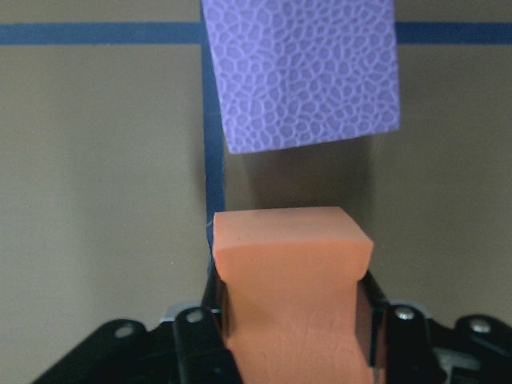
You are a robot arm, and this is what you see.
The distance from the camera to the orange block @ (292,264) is 137 mm.
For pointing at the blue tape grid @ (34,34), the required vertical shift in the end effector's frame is up.
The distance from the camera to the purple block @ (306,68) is 119 mm.
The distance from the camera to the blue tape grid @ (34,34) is 178 mm.
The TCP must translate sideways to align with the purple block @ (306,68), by 3 mm right.
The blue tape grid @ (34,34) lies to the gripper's left.
